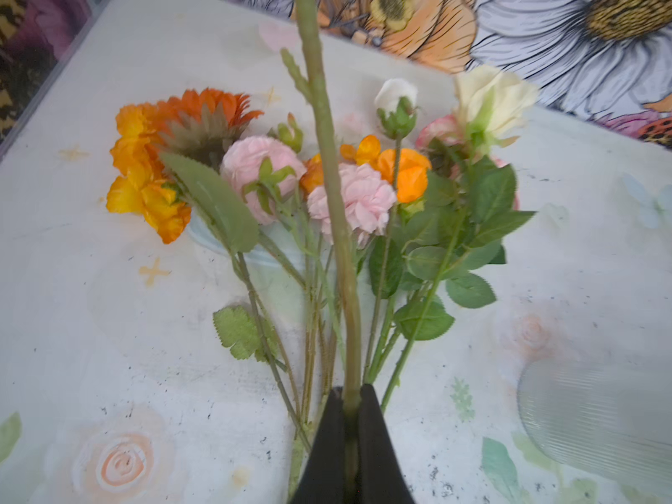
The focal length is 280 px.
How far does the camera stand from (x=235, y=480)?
0.739 feet

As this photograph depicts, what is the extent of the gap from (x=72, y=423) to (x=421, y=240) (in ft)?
0.99

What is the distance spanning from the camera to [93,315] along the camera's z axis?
9.56 inches

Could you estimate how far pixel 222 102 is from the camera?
0.24m

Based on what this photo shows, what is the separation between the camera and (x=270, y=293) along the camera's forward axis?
26.9cm

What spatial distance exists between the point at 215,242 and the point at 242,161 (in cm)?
8.1

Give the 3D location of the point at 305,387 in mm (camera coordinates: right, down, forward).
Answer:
(-24, 104, 237)

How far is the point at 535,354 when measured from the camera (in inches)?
11.51

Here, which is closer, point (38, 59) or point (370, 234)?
point (370, 234)

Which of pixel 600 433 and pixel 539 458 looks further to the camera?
pixel 539 458

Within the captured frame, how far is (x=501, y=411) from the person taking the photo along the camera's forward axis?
0.27 meters

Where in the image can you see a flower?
[329,174]

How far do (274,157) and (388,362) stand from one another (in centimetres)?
20.3

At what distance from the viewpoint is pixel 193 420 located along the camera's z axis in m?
0.23

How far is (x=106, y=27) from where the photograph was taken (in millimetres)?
327

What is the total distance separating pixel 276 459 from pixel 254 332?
94 millimetres

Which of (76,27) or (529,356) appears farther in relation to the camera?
(76,27)

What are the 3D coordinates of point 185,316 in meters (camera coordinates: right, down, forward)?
(-0.128, 0.051, 0.253)
